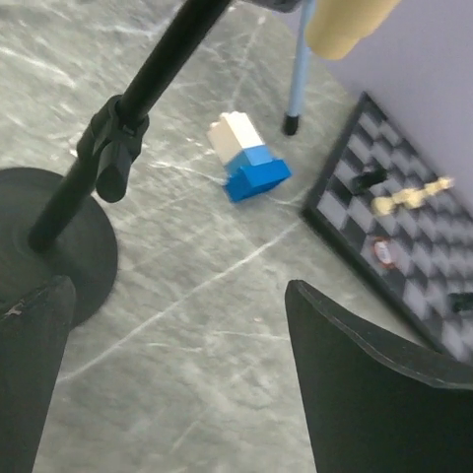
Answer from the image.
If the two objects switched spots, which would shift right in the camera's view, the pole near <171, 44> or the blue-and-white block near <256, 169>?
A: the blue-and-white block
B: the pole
B

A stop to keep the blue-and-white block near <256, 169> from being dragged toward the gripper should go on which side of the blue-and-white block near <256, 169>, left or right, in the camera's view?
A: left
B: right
A

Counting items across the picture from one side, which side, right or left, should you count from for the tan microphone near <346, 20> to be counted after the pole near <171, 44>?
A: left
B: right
A

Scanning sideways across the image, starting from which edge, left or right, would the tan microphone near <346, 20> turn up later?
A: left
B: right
A

